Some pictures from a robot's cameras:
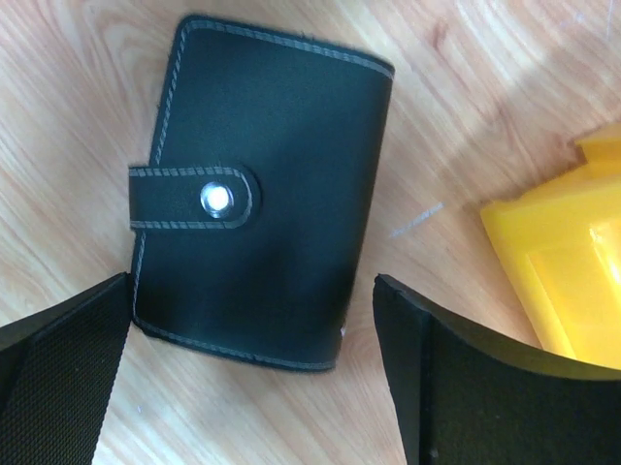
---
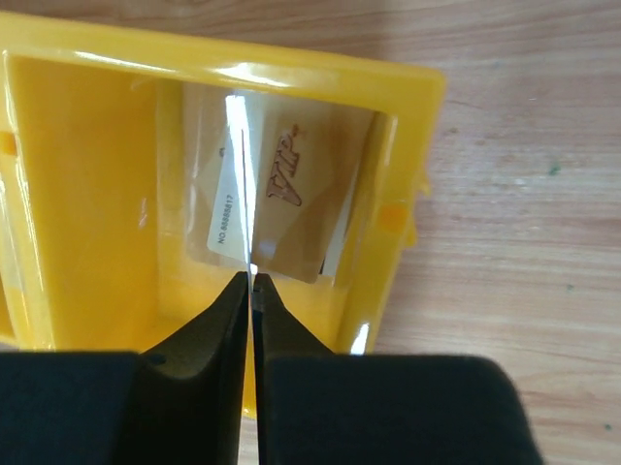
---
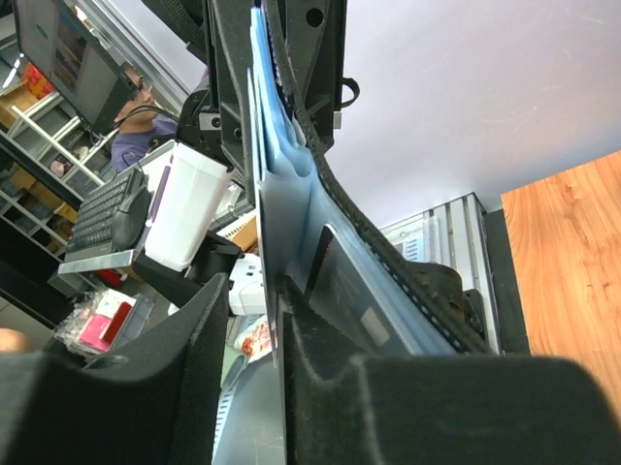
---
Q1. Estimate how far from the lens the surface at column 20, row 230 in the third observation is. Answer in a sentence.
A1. The surface at column 20, row 230 in the third observation sits 388.3 centimeters from the camera.

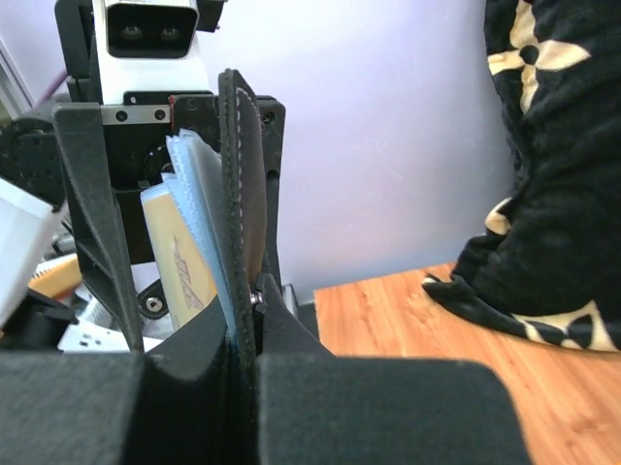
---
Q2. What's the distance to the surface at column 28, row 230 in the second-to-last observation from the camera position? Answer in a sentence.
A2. Measured from the camera, the surface at column 28, row 230 in the second-to-last observation is 393.8 centimeters away.

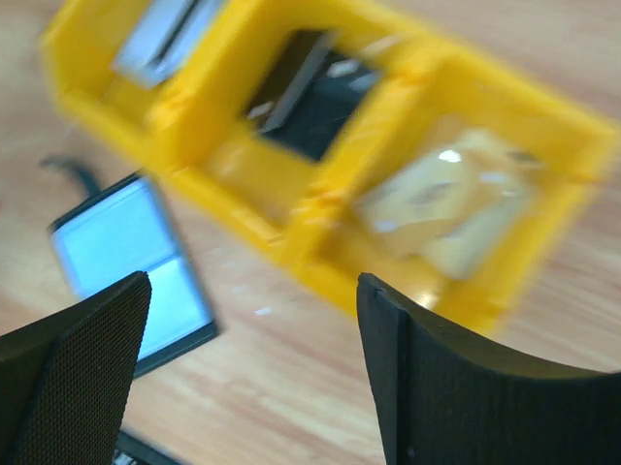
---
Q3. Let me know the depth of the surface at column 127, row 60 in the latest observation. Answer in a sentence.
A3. The surface at column 127, row 60 in the latest observation is at a depth of 33.8 centimeters.

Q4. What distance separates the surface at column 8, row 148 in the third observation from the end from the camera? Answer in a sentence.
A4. From the lens, the surface at column 8, row 148 in the third observation from the end is about 373.9 centimeters away.

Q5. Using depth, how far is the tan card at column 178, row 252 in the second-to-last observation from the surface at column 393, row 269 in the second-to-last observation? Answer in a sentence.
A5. The distance separating the tan card at column 178, row 252 in the second-to-last observation and the surface at column 393, row 269 in the second-to-last observation is roughly 66.9 centimeters.

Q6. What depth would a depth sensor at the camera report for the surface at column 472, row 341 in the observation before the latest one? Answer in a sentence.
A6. From where the picture was taken, the surface at column 472, row 341 in the observation before the latest one is about 61.9 centimeters away.

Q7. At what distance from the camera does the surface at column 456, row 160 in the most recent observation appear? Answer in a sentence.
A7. The depth of the surface at column 456, row 160 in the most recent observation is 31.3 centimeters.

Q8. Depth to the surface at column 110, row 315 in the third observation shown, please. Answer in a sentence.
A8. Along the camera's viewing axis, the surface at column 110, row 315 in the third observation shown is 340.8 centimeters out.

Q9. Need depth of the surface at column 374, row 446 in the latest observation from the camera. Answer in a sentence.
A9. The range from the camera to the surface at column 374, row 446 in the latest observation is 31.3 centimeters.

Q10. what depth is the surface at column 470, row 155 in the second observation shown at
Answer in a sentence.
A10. The estimated depth of the surface at column 470, row 155 in the second observation shown from the camera is 17.0 centimeters.

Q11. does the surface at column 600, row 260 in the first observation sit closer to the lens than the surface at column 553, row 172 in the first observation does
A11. yes

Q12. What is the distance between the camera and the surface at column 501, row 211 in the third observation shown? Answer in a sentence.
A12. The distance from the camera to the surface at column 501, row 211 in the third observation shown is 69.2 centimeters.

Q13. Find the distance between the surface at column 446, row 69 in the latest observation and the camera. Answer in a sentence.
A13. Along the camera's viewing axis, the surface at column 446, row 69 in the latest observation is 26.7 centimeters out.

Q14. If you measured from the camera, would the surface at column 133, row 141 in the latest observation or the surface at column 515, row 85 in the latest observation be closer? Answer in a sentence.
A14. Of the surface at column 133, row 141 in the latest observation and the surface at column 515, row 85 in the latest observation, the one in front from the camera's view is the surface at column 515, row 85 in the latest observation.

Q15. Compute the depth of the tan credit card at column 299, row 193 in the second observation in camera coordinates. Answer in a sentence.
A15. The picture puts the tan credit card at column 299, row 193 in the second observation at a depth of 17.8 centimeters.

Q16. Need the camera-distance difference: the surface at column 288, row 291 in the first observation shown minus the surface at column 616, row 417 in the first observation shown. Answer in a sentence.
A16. The depth of the surface at column 288, row 291 in the first observation shown exceeds that of the surface at column 616, row 417 in the first observation shown by 8.3 centimeters.

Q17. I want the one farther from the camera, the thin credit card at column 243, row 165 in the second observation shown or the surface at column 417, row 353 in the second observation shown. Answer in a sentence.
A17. Of the thin credit card at column 243, row 165 in the second observation shown and the surface at column 417, row 353 in the second observation shown, the one farther from the camera is the surface at column 417, row 353 in the second observation shown.

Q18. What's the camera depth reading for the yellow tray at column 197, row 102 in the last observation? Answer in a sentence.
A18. The yellow tray at column 197, row 102 in the last observation appears at a camera distance of 27.9 centimeters.

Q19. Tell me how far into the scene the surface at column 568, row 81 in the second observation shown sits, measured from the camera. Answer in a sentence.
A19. Along the camera's viewing axis, the surface at column 568, row 81 in the second observation shown is 15.5 centimeters out.

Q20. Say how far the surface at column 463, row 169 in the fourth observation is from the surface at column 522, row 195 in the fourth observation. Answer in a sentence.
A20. The 3D distance between the surface at column 463, row 169 in the fourth observation and the surface at column 522, row 195 in the fourth observation comes to 13.9 centimeters.

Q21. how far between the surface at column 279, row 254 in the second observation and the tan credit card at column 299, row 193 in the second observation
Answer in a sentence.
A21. The surface at column 279, row 254 in the second observation and the tan credit card at column 299, row 193 in the second observation sit about 3.2 centimeters from each other.

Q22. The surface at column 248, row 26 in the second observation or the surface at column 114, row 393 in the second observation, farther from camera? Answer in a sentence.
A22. Out of the surface at column 248, row 26 in the second observation and the surface at column 114, row 393 in the second observation, the one further from the camera is the surface at column 248, row 26 in the second observation.

